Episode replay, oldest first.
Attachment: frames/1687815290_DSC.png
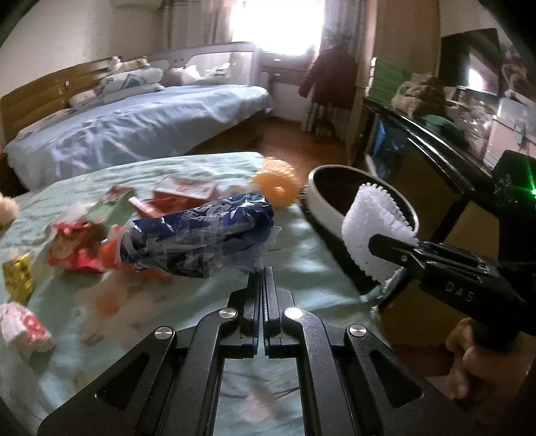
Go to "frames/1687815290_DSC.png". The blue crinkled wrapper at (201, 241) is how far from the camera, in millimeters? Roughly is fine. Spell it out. one hundred nine millimetres
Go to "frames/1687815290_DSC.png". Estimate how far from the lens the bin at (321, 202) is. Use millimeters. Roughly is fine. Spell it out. two hundred sixty-seven millimetres
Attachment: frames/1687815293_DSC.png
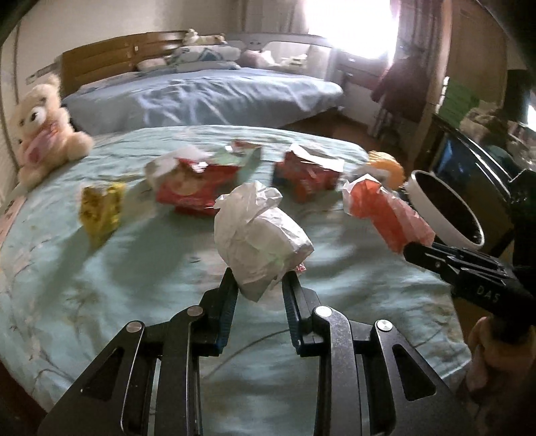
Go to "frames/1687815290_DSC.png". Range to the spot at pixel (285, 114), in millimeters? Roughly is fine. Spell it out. two thousand four hundred forty-five millimetres
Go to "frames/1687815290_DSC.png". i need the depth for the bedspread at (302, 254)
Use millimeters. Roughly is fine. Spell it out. two hundred forty millimetres
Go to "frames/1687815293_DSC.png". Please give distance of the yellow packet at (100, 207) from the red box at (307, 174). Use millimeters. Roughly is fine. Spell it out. two hundred twenty-three millimetres
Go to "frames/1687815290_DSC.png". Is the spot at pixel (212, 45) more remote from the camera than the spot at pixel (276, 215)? yep
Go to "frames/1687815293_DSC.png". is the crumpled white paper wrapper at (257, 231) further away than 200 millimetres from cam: nope
